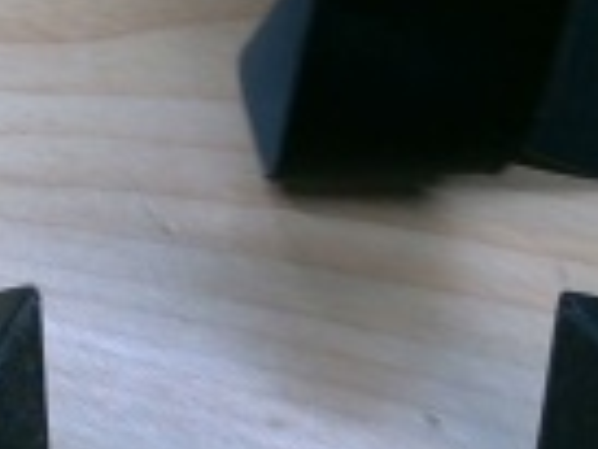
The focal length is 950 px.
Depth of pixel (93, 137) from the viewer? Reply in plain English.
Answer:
Pixel (93, 137) sits about 6.0 in away.
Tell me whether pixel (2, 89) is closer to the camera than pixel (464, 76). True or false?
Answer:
false
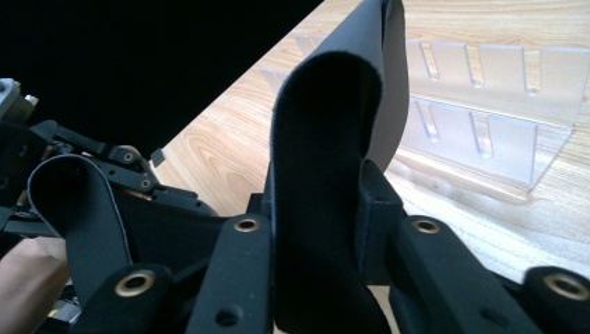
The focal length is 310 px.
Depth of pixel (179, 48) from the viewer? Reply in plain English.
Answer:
Pixel (179, 48) sits about 34.9 in away.
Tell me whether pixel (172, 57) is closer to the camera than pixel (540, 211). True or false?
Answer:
false
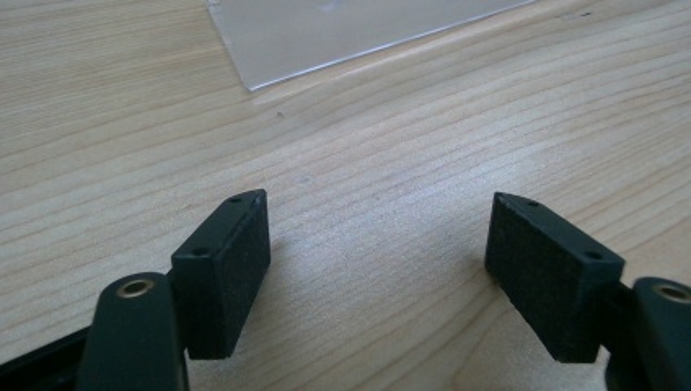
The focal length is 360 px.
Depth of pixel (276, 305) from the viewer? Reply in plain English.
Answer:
Pixel (276, 305) sits about 5.0 in away.
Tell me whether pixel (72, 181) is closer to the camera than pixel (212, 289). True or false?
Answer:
false
